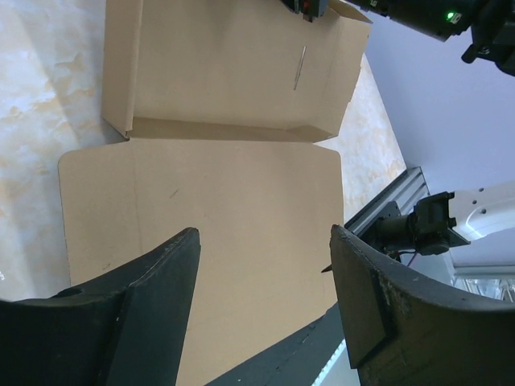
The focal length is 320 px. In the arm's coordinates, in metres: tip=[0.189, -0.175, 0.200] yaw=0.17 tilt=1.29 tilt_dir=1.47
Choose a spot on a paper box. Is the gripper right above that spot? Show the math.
Paper box: pixel (222, 90)
Spot straight below the gripper: (127, 262)
Gap right in the picture ~ 0.074 m
Gap up in the picture ~ 0.202 m
Picture right, in the arm's axes = (cos(yaw), sin(yaw)) = (cos(0.17), sin(0.17)) = (0.986, 0.169)
Picture up, in the arm's axes = (-sin(yaw), cos(yaw)) = (-0.169, 0.986)
Move = gap right * picture right + gap up * picture up = 0.074 * (0.986, 0.169) + 0.202 * (-0.169, 0.986) = (0.039, 0.212) m
Target = tip + move = (0.189, -0.175) + (0.039, 0.212) = (0.228, 0.037) m
Length of the move = sqrt(0.039**2 + 0.212**2) = 0.216 m
Lined up (within 0.02 m)? 0.216 >= 0.02, so no
